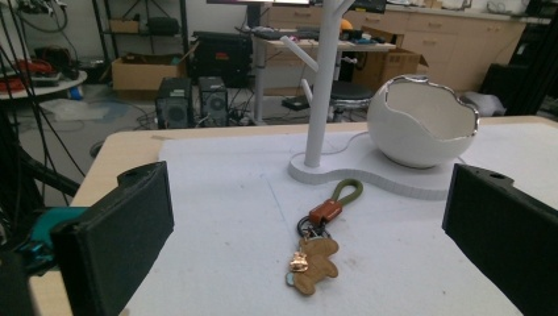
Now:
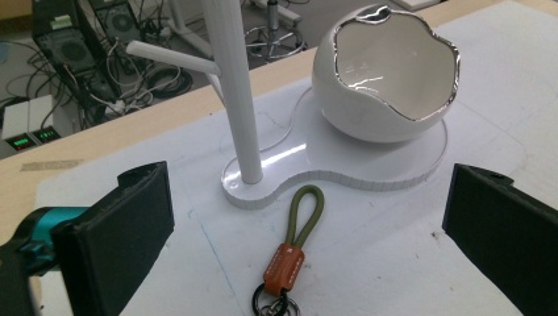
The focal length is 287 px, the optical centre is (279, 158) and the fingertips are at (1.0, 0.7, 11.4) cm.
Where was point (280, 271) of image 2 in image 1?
[322, 209]
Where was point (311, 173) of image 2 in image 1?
[356, 171]
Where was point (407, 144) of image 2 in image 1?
[435, 173]
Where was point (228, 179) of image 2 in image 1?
[294, 160]
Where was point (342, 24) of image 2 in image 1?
[395, 79]
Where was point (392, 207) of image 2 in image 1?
[417, 207]
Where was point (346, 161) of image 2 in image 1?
[385, 172]
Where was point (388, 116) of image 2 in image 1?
[420, 133]
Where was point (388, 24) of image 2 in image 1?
[428, 89]
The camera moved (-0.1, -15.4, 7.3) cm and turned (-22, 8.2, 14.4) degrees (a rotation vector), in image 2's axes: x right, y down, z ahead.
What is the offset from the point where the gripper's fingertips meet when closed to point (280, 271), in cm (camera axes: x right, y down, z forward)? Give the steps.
Same point in image 1: (322, 209)
Lens distortion: small
With the camera's turn undone = (322, 209) rotated by (22, -8.2, -14.4) degrees = (278, 91)
Disparity in y = 91 − 271 = -180 px
Pixels from centre = 91 − 158 = -67 px
Depth = (focal length × move down − pixels from centre × move ahead) ÷ disparity = (287 × (-15.4) − (-67) × 7.3) ÷ (-180) = (-4419.8 − (-489.1)) ÷ (-180) = -3930.7 ÷ (-180) = 21.8 cm
Right of the camera = (x − centre x) × depth ÷ focal length = (280 − 279) × 21.8 ÷ 287 = 0.1 cm
Down from the camera = (y − centre y) × depth ÷ focal length = (271 − 158) × 21.8 ÷ 287 = 8.6 cm
From the fingertips = (right, down, depth) − fingertips = (0.1, 8.6, 21.8) − (1.0, 0.7, 11.4) = (-0.9, 7.9, 10.4) cm
Between the fingers? no
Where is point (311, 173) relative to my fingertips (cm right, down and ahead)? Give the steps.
Same point in image 1: (356, 171)
Lens distortion: small
With the camera's turn undone = (356, 171) rotated by (22, -8.2, -14.4) degrees = (304, 43)
Disparity in y = 43 − 173 = -130 px
Pixels from centre = 43 − 158 = -115 px
Depth = (focal length × move down − pixels from centre × move ahead) ÷ disparity = (287 × (-15.4) − (-115) × 7.3) ÷ (-130) = (-4419.8 − (-839.5)) ÷ (-130) = -3580.3 ÷ (-130) = 27.5 cm
Right of the camera = (x − centre x) × depth ÷ focal length = (311 − 279) × 27.5 ÷ 287 = 3.1 cm
Down from the camera = (y − centre y) × depth ÷ focal length = (173 − 158) × 27.5 ÷ 287 = 1.4 cm
From the fingertips = (right, down, depth) − fingertips = (3.1, 1.4, 27.5) − (1.0, 0.7, 11.4) = (2.1, 0.7, 16.1) cm
Between the fingers? no
